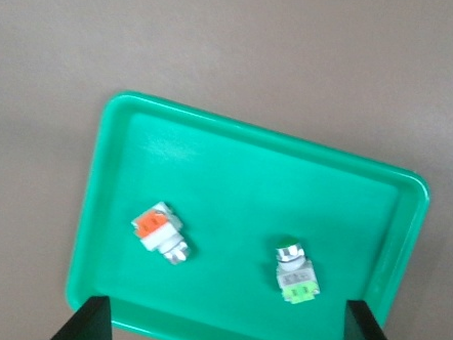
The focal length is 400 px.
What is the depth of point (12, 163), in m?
0.428
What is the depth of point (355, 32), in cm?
39.4
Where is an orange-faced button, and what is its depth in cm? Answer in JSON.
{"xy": [161, 229], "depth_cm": 40.7}
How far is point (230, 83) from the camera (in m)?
0.406
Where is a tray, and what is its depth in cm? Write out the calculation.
Position in the image: (229, 180)
Endpoints: (85, 198), (397, 287)
Apparent size = √((397 - 85)² + (287 - 198)²) = 324 px
Actual size ≈ 33.7 cm
Depth = focal length · actual size / apparent size = 400 · 33.7 / 324 = 41.6 cm
